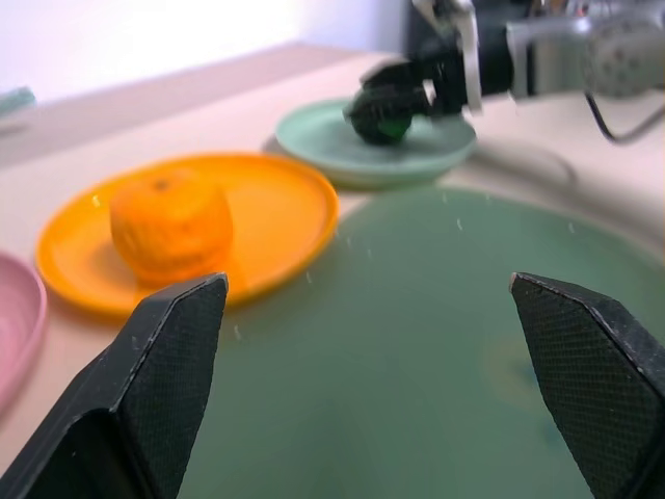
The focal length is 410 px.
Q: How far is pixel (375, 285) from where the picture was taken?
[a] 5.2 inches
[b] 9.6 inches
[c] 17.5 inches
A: [b] 9.6 inches
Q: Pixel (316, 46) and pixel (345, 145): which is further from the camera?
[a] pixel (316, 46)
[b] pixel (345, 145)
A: [a] pixel (316, 46)
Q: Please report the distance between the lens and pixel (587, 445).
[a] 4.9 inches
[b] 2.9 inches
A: [b] 2.9 inches
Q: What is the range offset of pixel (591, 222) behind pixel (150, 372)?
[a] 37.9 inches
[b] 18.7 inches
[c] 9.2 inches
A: [c] 9.2 inches
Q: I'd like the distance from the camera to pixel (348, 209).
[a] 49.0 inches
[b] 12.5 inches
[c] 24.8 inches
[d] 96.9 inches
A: [b] 12.5 inches
